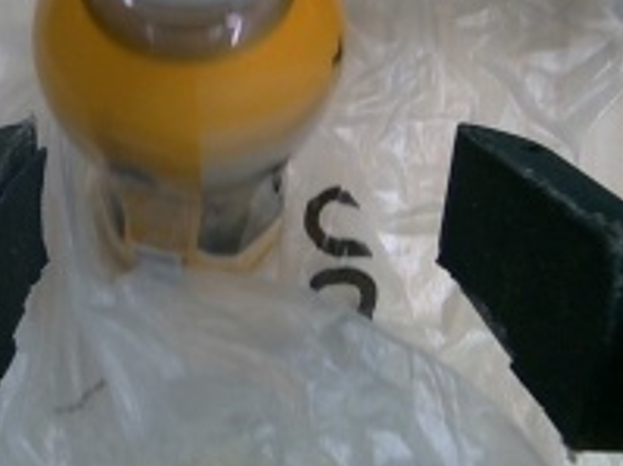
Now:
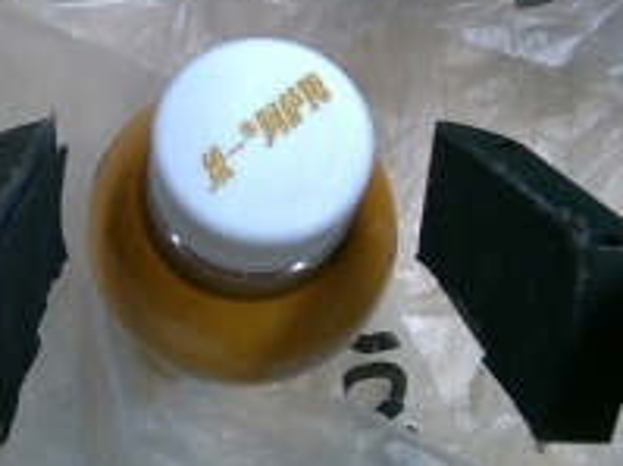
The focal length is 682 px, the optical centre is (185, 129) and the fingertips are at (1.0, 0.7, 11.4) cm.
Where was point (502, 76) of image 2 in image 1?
[494, 6]
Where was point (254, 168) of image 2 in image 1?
out of view
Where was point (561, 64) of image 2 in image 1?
out of view
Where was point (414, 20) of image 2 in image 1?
out of view
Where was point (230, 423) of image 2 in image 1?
[187, 299]
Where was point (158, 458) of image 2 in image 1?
[110, 324]
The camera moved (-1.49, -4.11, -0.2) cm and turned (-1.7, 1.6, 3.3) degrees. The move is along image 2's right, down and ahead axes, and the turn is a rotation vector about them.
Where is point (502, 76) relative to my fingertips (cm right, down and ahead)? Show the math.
Same point in image 1: (494, 6)
Lens distortion: small
Corrected for the turn = (494, 6) rotated by (1.7, -1.6, -3.3) degrees = (465, -30)
Parallax in y = -30 - 76 = -106 px
Pixels from centre = -30 - 129 = -159 px
Depth = (focal length × move down - pixels from centre × move ahead) / parallax = (682 × (-4.11) - (-159) × (-0.2)) / (-106) = (-2803.02 - 31.8) / (-106) = -2834.82 / (-106) = 26.7 cm
Right of the camera = (x - centre x) × depth / focal length = (502 - 185) × 26.7 / 682 = 12.4 cm
Down from the camera = (y - centre y) × depth / focal length = (76 - 129) × 26.7 / 682 = -2.1 cm
Offset = (right, down, depth) - fingertips = (12.4, -2.1, 26.7) - (1.0, 0.7, 11.4) = (11.4, -2.8, 15.3) cm
Would closing now pinch that exact spot? no
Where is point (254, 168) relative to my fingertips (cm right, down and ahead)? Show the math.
Same point in image 1: out of view, so can't triangulate
Depth ≈ 8.7 cm
Right of the camera = (x - centre x) × depth / focal length = (254 - 185) × 8.7 / 682 = 0.9 cm
Down from the camera = (y - centre y) × depth / focal length = (168 - 129) × 8.7 / 682 = 0.5 cm
Offset = (right, down, depth) - fingertips = (0.9, 0.5, 8.7) - (1.0, 0.7, 11.4) = (-0.1, -0.2, -2.7) cm
Would closing now pinch that exact spot? maybe
